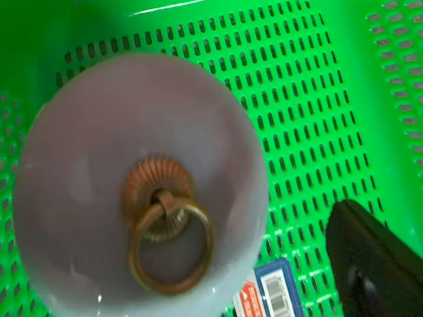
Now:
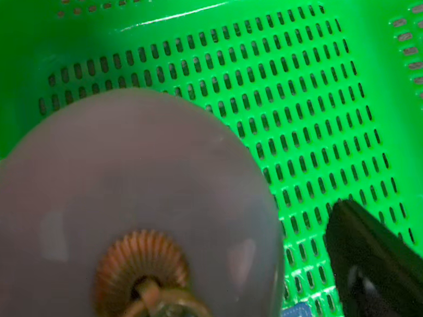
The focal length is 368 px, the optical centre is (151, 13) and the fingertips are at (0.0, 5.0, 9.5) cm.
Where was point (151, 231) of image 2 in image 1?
[166, 156]
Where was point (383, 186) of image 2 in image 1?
[356, 161]
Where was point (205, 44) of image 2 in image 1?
[203, 31]
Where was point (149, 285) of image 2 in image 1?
[165, 193]
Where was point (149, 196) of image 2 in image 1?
[163, 132]
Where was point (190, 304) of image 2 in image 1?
[196, 210]
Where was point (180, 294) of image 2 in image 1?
[189, 202]
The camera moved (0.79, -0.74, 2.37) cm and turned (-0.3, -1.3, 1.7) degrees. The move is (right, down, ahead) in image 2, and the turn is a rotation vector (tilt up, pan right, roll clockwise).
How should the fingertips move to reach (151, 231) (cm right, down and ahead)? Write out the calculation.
Same point in image 1: (166, 156)
Lens distortion: small
Without the rotation = (166, 156) rotated by (0.3, 1.3, -1.7) degrees = (179, 153)
Parallax in y = 153 − 231 = -78 px
Pixels from centre = 153 − 13 = 140 px
Depth = (focal length × move down − pixels from centre × move ahead) ÷ parallax = (368 × (-0.74) − 140 × 2.37) ÷ (-78) = (-272.32 − 331.8) ÷ (-78) = -604.12 ÷ (-78) = 7.7 cm
Right of the camera ≈ 0.0 cm
Down from the camera ≈ 4.3 cm
Offset = (right, down, depth) − fingertips = (0.0, 4.3, 7.7) − (0.0, 5.0, 9.5) = (0.0, -0.7, -1.8) cm
Between the fingers? maybe
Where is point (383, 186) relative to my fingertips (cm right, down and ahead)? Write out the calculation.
Same point in image 1: (356, 161)
Lens distortion: small
Without the rotation = (356, 161) rotated by (0.3, 1.3, -1.7) degrees = (371, 154)
Parallax in y = 154 − 186 = -32 px
Pixels from centre = 154 − 13 = 141 px
Depth = (focal length × move down − pixels from centre × move ahead) ÷ parallax = (368 × (-0.74) − 141 × 2.37) ÷ (-32) = (-272.32 − 334.17) ÷ (-32) = -606.49 ÷ (-32) = 19.0 cm
Right of the camera ≈ 12.1 cm
Down from the camera ≈ 8.4 cm
Offset = (right, down, depth) − fingertips = (12.1, 8.4, 19.0) − (0.0, 5.0, 9.5) = (12.1, 3.4, 9.5) cm
Between the fingers? no
